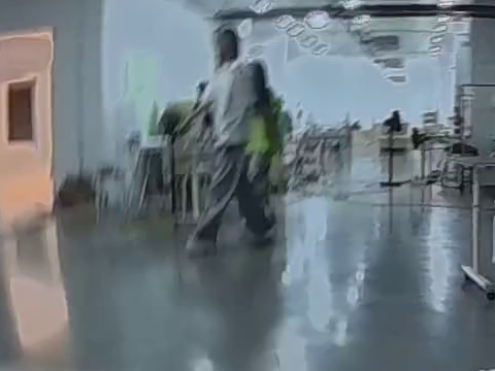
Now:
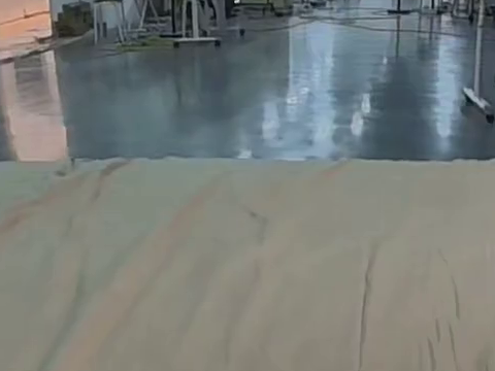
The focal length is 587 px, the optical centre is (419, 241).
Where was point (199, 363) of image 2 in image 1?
out of view
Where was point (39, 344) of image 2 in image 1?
out of view
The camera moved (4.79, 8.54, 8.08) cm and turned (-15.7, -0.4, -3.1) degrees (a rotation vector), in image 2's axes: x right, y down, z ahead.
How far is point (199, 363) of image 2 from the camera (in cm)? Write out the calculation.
Match in image 1: out of view, so can't triangulate
Estimated depth ≈ 47.6 cm
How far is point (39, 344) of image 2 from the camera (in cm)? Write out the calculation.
Match in image 1: out of view, so can't triangulate
Estimated depth ≈ 47.2 cm
